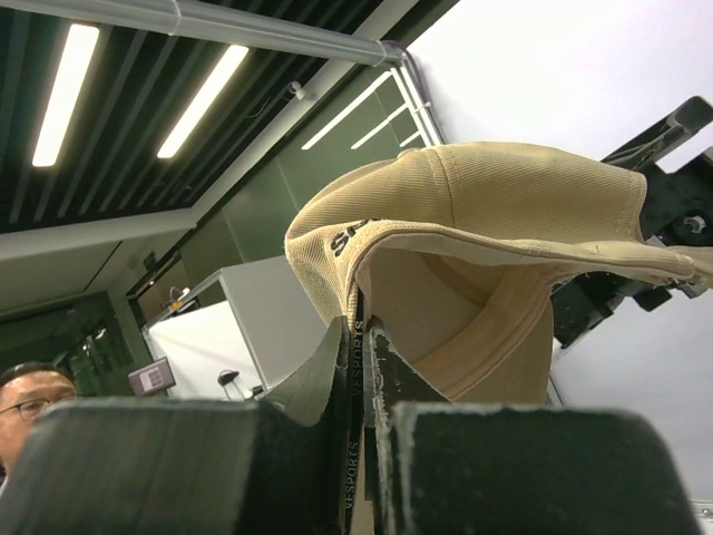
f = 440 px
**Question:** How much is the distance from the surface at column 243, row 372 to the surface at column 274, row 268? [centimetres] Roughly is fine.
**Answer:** 83

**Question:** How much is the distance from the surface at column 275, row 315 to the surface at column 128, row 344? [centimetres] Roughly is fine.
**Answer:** 314

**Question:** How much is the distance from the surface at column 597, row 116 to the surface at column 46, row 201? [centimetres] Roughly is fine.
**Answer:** 334

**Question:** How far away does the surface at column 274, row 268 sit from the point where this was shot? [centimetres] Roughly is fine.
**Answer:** 236

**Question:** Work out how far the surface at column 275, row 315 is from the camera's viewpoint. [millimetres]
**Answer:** 2240

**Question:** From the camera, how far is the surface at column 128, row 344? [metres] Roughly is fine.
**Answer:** 4.58

